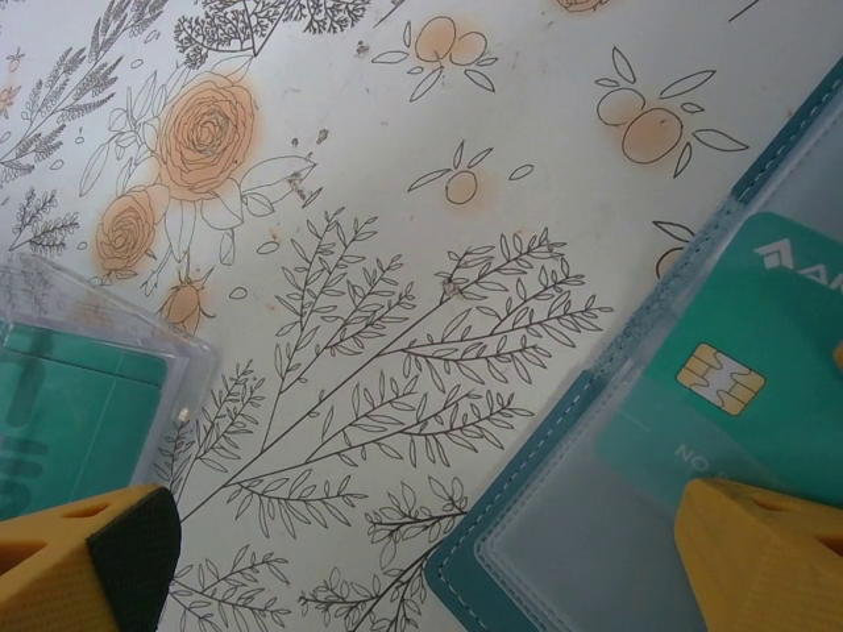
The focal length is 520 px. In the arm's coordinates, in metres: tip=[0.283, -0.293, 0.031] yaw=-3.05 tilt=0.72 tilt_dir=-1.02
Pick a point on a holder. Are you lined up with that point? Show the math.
Holder: at (580, 552)
Where the gripper would land, going straight down: (466, 491)
Offset right in the picture ≈ 0.024 m
Offset up in the picture ≈ -0.010 m
Picture right, in the arm's axes = (cos(yaw), sin(yaw)) = (cos(-3.05), sin(-3.05)) = (-0.996, -0.091)
Picture up, in the arm's axes = (-sin(yaw), cos(yaw)) = (0.091, -0.996)
Move = offset right × picture right + offset up × picture up = 0.024 × (-0.996, -0.091) + (-0.010) × (0.091, -0.996) = (-0.025, 0.008) m
Target = tip + move = (0.283, -0.293) + (-0.025, 0.008) = (0.258, -0.285) m
Length of the move = √((-0.025)² + 0.008²) = 0.026 m
Lined up (within 0.02 m)? 0.026 ≥ 0.02, so no
